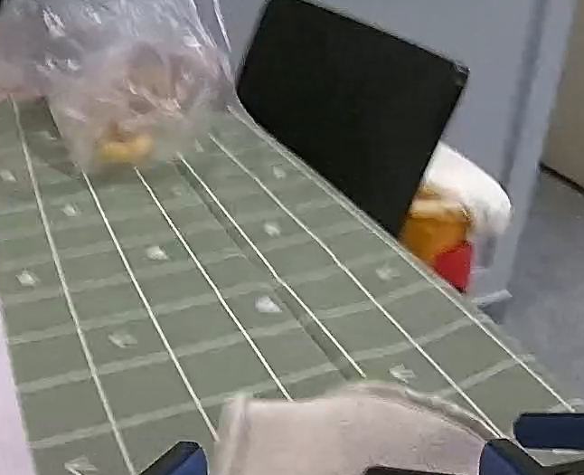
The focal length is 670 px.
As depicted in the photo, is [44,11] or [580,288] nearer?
[44,11]

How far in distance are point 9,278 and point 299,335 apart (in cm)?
21.1

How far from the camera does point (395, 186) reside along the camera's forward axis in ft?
1.979

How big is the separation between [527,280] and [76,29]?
5.308 ft

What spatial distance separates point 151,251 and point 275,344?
0.140 metres

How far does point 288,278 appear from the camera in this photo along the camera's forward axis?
473 millimetres

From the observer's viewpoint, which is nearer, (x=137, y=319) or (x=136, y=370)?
(x=136, y=370)

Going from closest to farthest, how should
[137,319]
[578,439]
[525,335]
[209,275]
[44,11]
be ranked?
[578,439] → [137,319] → [209,275] → [44,11] → [525,335]

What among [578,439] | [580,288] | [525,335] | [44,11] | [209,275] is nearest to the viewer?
[578,439]

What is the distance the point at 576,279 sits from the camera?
6.306 feet

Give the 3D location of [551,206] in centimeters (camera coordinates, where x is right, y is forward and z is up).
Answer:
(95.5, 236.1, 12.4)

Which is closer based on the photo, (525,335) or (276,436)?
(276,436)

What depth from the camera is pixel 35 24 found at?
22.11 inches

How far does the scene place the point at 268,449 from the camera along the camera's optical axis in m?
0.276

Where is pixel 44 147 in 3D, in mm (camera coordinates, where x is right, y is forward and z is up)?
(-254, 657, 95)

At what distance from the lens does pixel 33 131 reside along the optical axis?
27.41 inches

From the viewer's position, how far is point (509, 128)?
1422mm

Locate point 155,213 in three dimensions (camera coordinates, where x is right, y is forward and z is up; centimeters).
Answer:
(-11.1, 54.5, 2.0)

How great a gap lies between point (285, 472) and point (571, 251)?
6.644 feet

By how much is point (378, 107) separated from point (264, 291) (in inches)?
10.38

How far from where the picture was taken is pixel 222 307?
1.440ft

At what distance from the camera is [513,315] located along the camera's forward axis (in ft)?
5.644

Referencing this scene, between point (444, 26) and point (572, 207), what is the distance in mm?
1432
